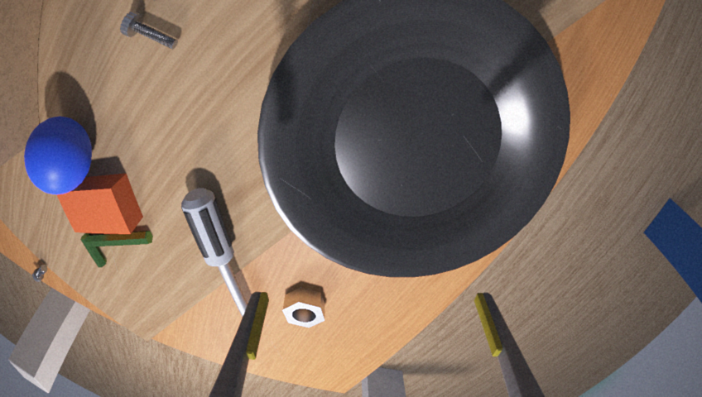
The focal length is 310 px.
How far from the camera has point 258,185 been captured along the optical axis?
159 millimetres

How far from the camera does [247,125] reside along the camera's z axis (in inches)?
5.53

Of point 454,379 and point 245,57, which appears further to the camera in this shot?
point 454,379

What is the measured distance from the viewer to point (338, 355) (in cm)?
25.6

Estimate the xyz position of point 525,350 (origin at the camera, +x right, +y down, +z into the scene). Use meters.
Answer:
(1.160, 1.011, 1.704)

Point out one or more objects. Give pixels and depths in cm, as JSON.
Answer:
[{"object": "hex key", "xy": [112, 240], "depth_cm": 16.7}, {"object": "block", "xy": [102, 205], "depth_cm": 14.1}, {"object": "nut", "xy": [304, 301], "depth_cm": 19.4}, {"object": "ball", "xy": [58, 155], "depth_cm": 10.6}, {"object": "bolt", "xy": [137, 26], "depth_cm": 10.2}, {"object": "screwdriver", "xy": [213, 237], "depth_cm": 15.3}]

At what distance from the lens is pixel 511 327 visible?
151.3 cm

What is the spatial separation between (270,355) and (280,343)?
0.026 m

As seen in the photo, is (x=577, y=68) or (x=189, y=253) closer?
(x=577, y=68)

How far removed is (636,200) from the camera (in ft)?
3.492

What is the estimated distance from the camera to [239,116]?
5.42 inches

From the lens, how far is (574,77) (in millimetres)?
129

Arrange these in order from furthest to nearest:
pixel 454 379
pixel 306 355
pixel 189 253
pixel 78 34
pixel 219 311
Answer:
pixel 454 379
pixel 306 355
pixel 219 311
pixel 189 253
pixel 78 34

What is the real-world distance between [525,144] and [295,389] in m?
2.197

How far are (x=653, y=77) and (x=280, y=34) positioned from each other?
4.643 ft

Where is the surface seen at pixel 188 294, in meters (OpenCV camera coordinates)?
(-0.122, 0.072, 0.207)

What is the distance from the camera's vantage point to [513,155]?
5.68 inches

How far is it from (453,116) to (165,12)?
0.142m
